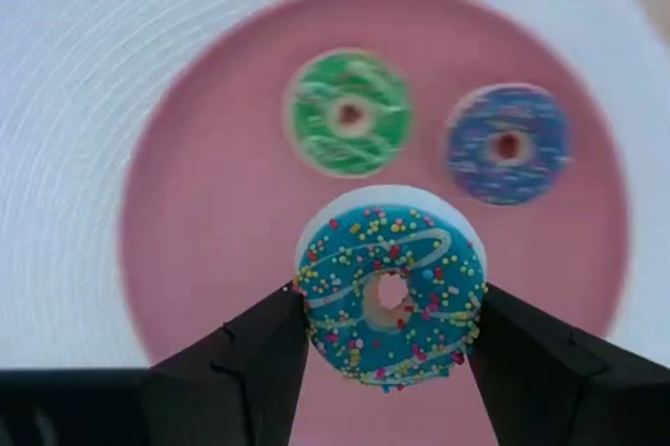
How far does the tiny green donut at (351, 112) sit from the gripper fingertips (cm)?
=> ~7.8 cm
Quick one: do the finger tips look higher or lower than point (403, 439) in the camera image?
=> higher
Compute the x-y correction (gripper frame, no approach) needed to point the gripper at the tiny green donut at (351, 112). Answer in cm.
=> 1.0 cm left, then 4.4 cm up
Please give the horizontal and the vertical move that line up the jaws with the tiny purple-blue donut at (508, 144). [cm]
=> 5.1 cm right, then 3.2 cm up
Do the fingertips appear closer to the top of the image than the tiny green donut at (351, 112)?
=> no
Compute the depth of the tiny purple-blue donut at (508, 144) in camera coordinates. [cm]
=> ~15.7 cm
